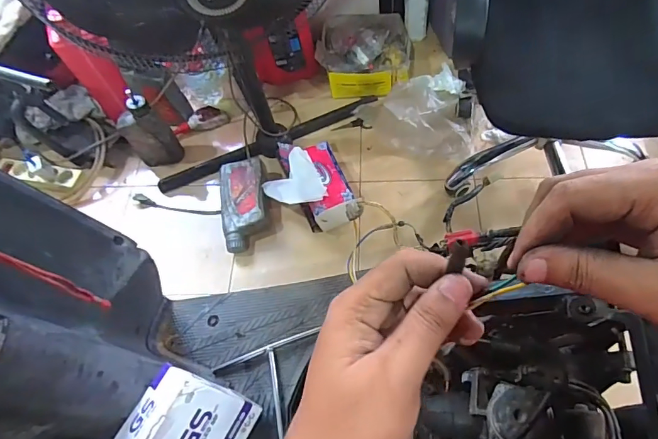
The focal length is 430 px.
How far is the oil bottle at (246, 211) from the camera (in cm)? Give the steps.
Opposite edges: (238, 161), (245, 251)
Actual size ≈ 21.6 cm
Apparent size = √((245 - 238)² + (251 - 161)²) = 90 px
Depth = focal length · actual size / apparent size = 430 · 21.6 / 90 = 103.2 cm
